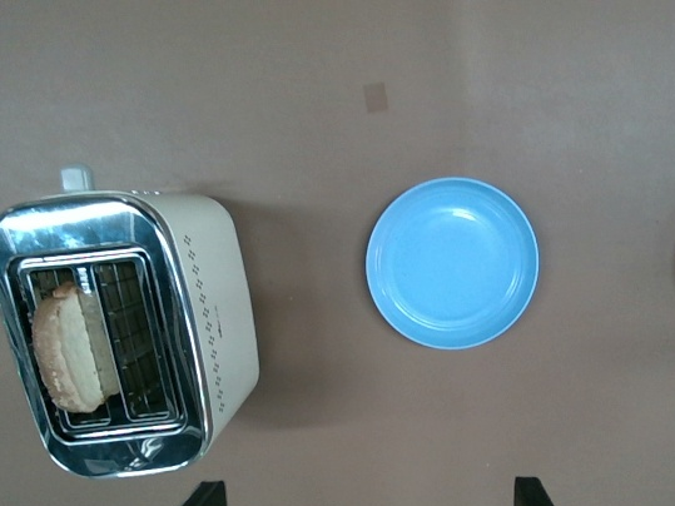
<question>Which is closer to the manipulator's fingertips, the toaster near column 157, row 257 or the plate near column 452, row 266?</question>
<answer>The toaster.</answer>
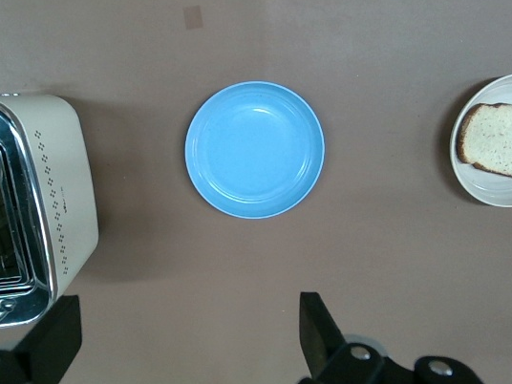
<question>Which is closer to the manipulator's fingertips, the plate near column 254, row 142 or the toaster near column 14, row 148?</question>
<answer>The toaster.</answer>
